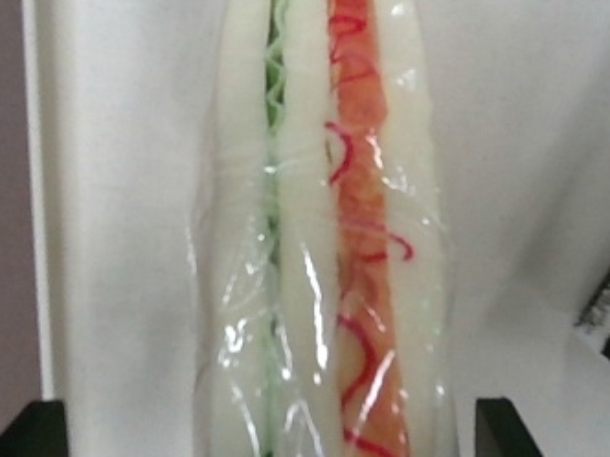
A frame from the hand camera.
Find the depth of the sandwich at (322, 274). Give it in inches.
Around 5.6 inches

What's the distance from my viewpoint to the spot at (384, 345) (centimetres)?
Around 14.0 centimetres

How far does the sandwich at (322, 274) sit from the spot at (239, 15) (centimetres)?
Around 6.6 centimetres

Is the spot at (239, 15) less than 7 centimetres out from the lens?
No

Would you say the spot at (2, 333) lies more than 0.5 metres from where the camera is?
No

